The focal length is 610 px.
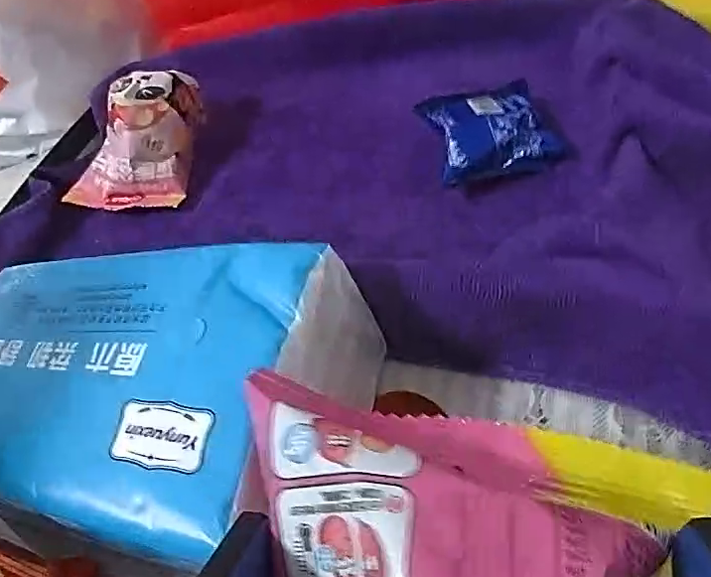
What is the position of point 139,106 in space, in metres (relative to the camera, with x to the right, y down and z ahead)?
(-0.112, -0.093, 0.290)

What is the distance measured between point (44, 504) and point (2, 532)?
6.2 centimetres

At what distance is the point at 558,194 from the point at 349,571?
0.168m

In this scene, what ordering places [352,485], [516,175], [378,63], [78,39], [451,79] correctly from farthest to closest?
[78,39] > [378,63] > [451,79] > [516,175] > [352,485]

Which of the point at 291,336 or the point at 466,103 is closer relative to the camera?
the point at 291,336

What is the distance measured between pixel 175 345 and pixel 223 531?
5.0 centimetres

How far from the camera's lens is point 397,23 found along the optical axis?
0.319 meters

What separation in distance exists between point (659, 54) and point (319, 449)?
20.2 centimetres

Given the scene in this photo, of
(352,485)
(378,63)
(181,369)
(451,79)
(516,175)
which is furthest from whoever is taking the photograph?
(378,63)

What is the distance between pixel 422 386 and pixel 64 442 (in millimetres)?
108

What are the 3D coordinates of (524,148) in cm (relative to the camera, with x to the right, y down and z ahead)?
(6.5, -5.7, 23.3)

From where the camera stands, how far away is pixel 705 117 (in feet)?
0.571

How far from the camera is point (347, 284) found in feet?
0.556

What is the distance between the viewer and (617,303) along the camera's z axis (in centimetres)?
14.5

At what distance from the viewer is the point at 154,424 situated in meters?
0.134

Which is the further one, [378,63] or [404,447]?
[378,63]

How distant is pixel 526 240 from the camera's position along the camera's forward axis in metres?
0.171

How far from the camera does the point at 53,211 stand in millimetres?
317

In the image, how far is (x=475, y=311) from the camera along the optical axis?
6.58 inches

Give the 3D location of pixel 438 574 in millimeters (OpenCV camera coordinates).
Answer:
(12, 45, 89)

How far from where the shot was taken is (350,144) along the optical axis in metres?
0.289

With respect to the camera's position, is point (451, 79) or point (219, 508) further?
point (451, 79)
